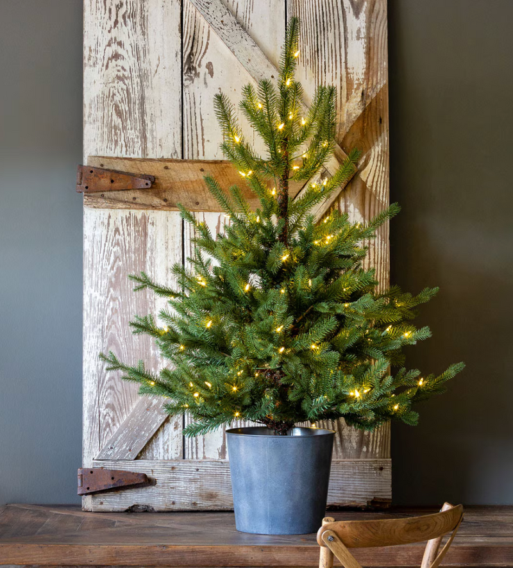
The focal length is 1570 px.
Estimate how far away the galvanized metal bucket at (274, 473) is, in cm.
387.3
